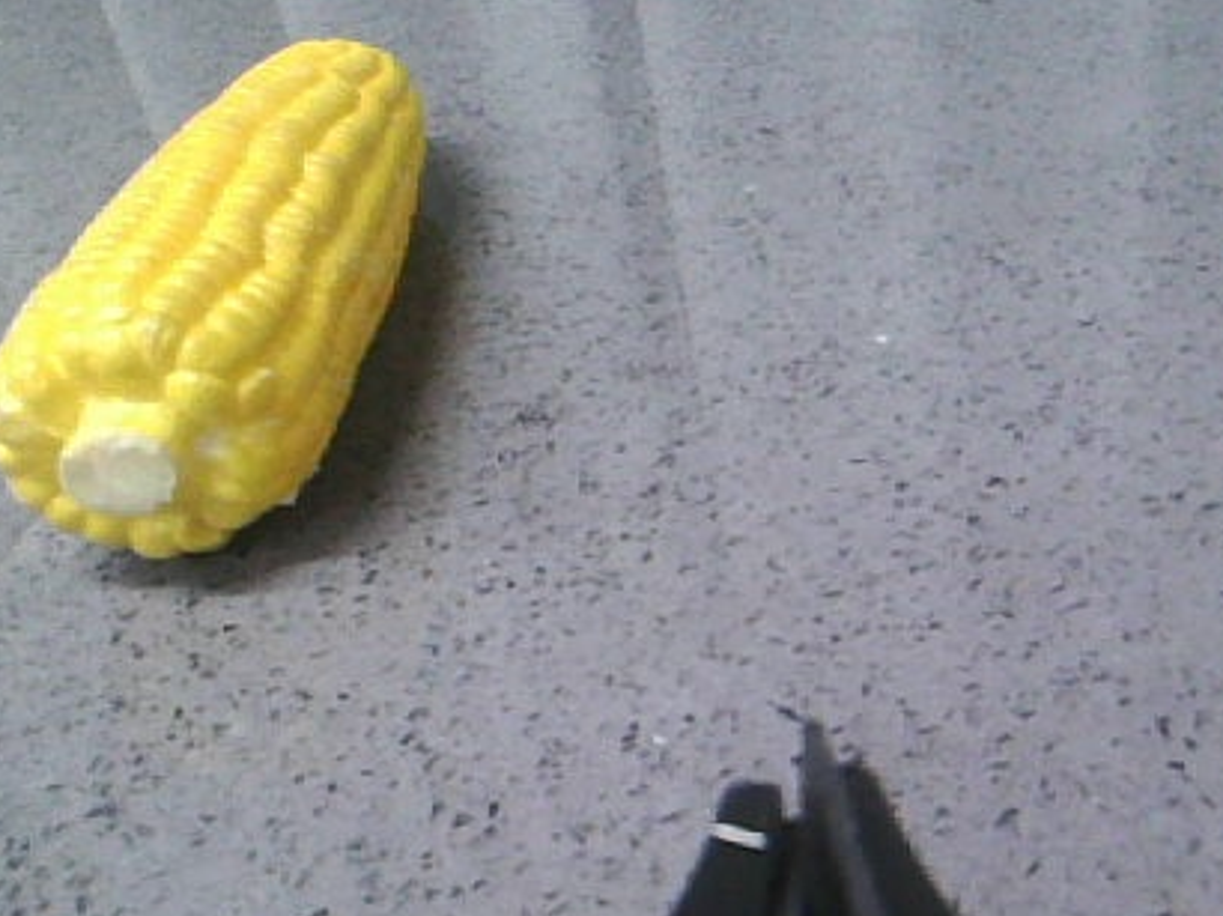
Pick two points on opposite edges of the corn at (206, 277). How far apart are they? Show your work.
True span ≈ 4.9 cm
Edges: (112, 204), (350, 389)
Apparent span = √((350 - 112)² + (389 - 204)²) = 301 px
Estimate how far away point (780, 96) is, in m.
0.391
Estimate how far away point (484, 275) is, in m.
0.320
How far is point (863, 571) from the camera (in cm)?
22.2
